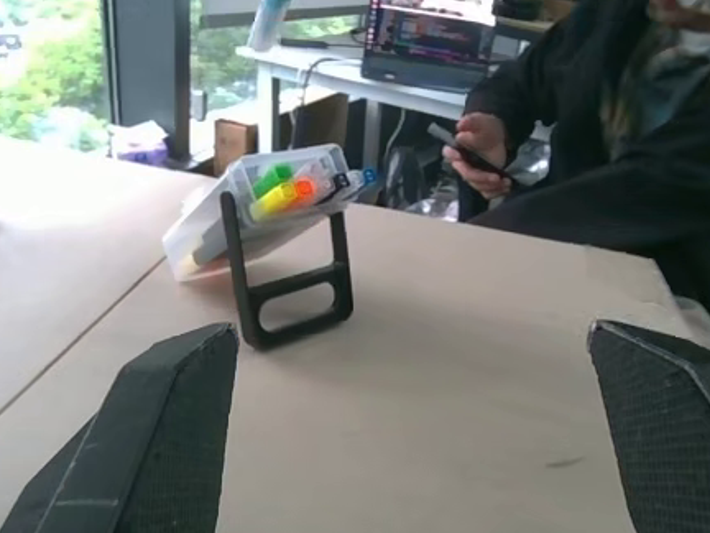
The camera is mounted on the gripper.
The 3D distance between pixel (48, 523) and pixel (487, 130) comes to 950 mm.
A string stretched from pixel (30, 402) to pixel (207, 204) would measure 147 mm.
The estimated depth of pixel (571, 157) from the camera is 924 mm.
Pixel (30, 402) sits 321 mm from the camera.
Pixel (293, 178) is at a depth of 373 mm.
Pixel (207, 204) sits 395 mm from the camera.
